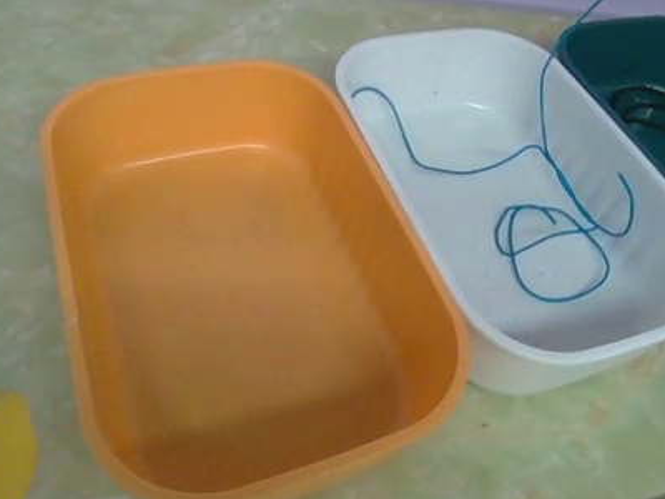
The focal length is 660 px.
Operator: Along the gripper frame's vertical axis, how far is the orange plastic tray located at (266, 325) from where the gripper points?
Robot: Move the gripper 0.162 meters down.
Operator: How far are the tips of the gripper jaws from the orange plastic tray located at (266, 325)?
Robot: About 0.260 meters straight-line.
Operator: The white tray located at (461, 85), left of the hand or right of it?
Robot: Easy: right.
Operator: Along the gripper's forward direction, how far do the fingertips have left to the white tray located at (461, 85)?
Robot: I'd say 0.386 meters.
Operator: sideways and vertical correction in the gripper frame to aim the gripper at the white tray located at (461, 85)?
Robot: It's 0.073 meters right and 0.098 meters down.
